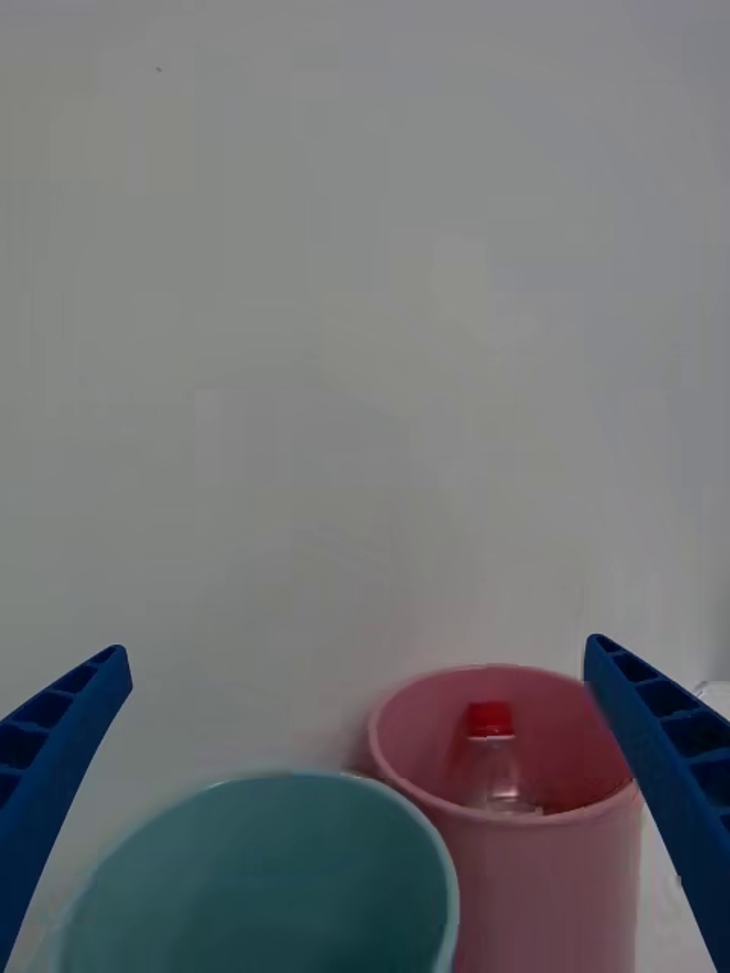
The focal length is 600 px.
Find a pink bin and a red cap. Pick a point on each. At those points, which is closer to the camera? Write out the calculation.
Pink bin: pixel (577, 887), depth ≈ 30.3 cm
Red cap: pixel (478, 718), depth ≈ 42.3 cm
Comparison: 30.3 < 42.3
Answer: pink bin
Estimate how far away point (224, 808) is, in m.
0.32
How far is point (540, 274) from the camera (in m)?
0.47
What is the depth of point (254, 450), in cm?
32.7
